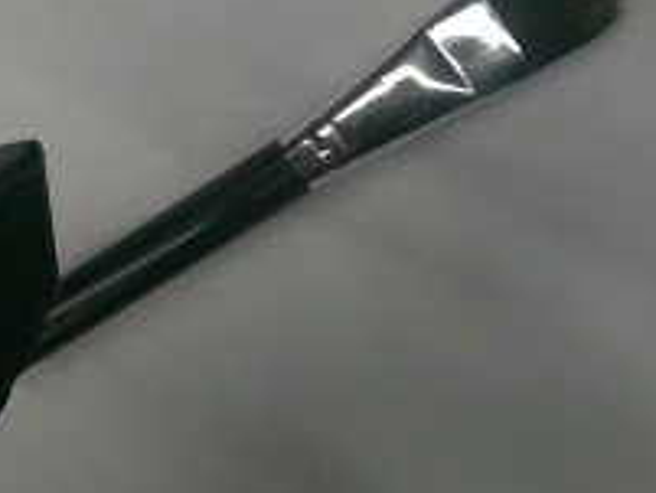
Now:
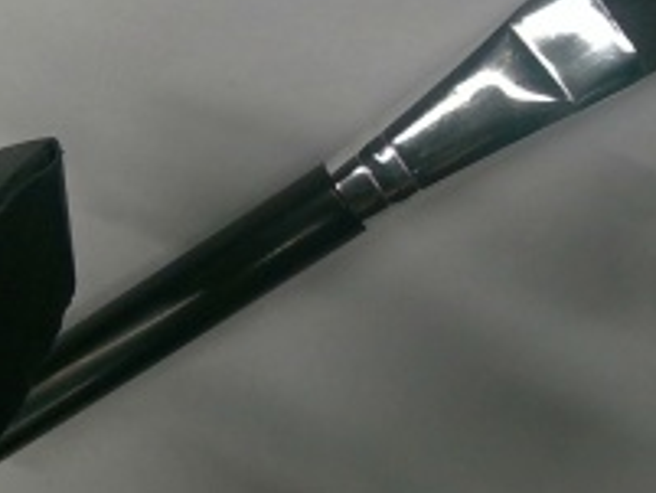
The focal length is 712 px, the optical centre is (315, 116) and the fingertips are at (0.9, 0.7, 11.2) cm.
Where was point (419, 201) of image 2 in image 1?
[354, 168]
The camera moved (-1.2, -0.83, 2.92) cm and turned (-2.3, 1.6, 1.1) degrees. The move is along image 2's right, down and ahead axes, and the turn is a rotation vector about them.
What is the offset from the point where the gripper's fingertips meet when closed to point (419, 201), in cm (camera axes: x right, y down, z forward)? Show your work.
Match in image 1: (354, 168)
Lens distortion: small
With the camera's turn undone = (354, 168) rotated by (2.3, -1.6, -1.1) degrees = (335, 139)
Shift in x = 335 - 419 = -84 px
Pixels from centre = 335 - 315 = 20 px
Depth = (focal length * move right - pixels from centre * move ahead) / shift = (712 * (-1.2) - 20 * 2.92) / (-84) = (-854.4 - 58.4) / (-84) = -912.8 / (-84) = 10.9 cm
Right of the camera = (x - centre x) * depth / focal length = (419 - 315) * 10.9 / 712 = 1.6 cm
Down from the camera = (y - centre y) * depth / focal length = (201 - 116) * 10.9 / 712 = 1.3 cm
Offset = (right, down, depth) - fingertips = (1.6, 1.3, 10.9) - (0.9, 0.7, 11.2) = (0.7, 0.6, -0.3) cm
Is that point where the fingertips would close? yes
